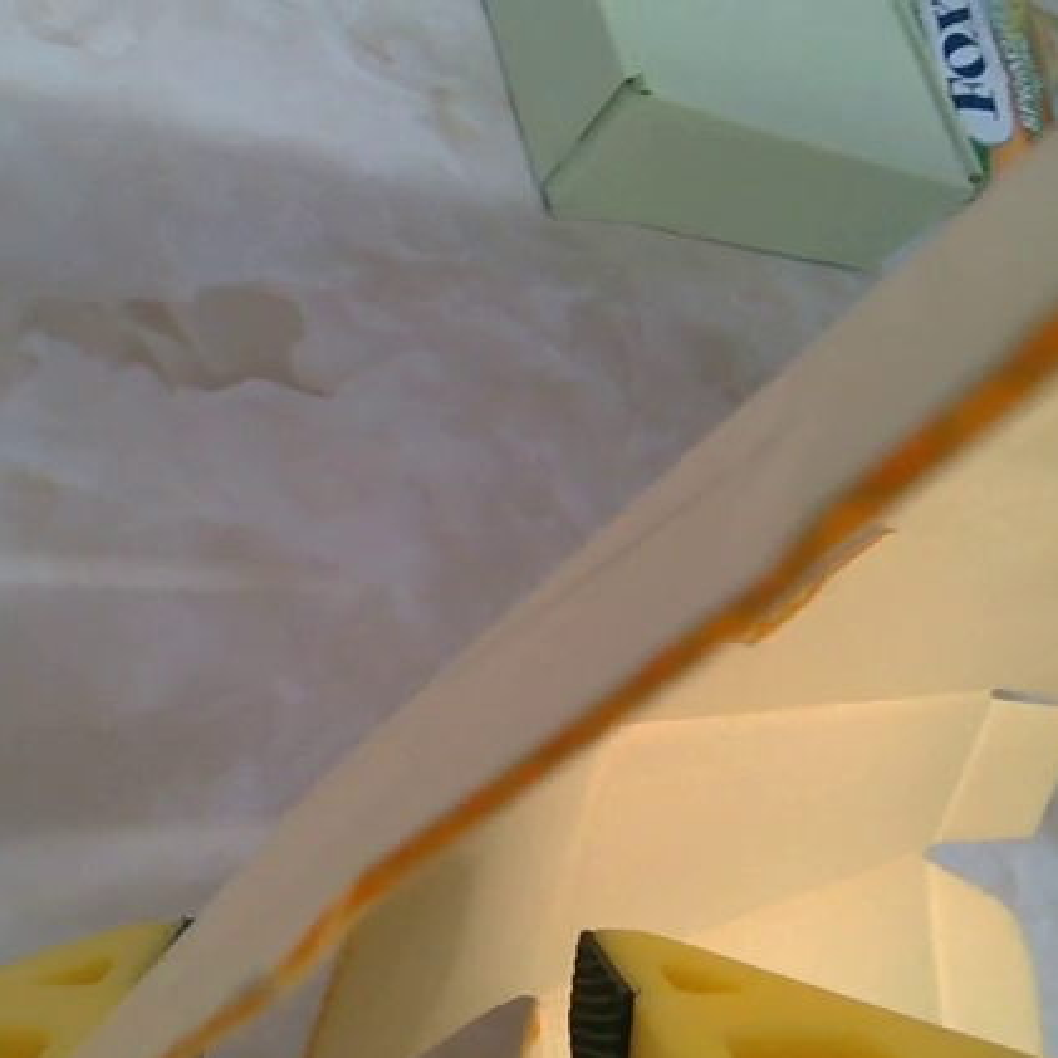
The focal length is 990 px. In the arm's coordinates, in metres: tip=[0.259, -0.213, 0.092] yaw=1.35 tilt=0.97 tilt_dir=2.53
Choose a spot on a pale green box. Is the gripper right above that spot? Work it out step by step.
Pale green box: at (787, 126)
Going straight down, the gripper lands at: (144, 995)
Offset right in the picture ≈ 0.140 m
Offset up in the picture ≈ 0.225 m
Picture right, in the arm's axes = (cos(yaw), sin(yaw)) = (cos(1.35), sin(1.35)) = (0.219, 0.976)
Picture up, in the arm's axes = (-sin(yaw), cos(yaw)) = (-0.976, 0.219)
Move = offset right · picture right + offset up · picture up = 0.140 · (0.219, 0.976) + 0.225 · (-0.976, 0.219) = (-0.189, 0.186) m
Goal = tip + move = (0.259, -0.213) + (-0.189, 0.186) = (0.070, -0.027) m
Distance to move = √((-0.189)² + 0.186²) = 0.265 m
Lined up (within 0.02 m)? 0.265 ≥ 0.02, so no
